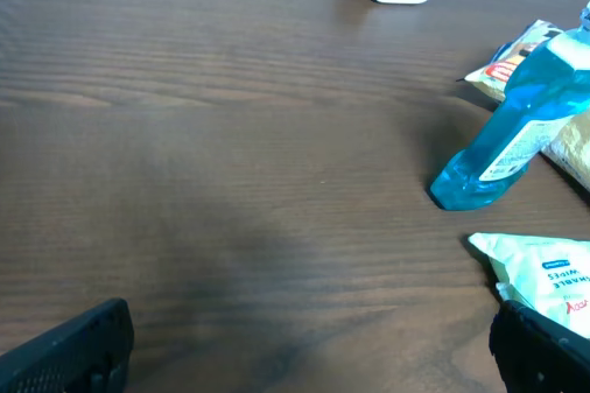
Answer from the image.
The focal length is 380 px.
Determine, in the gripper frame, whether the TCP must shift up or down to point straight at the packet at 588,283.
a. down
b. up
a
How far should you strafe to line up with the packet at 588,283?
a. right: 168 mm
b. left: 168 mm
a
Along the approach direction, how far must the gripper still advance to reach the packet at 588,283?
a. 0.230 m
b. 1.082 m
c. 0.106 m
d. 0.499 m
c
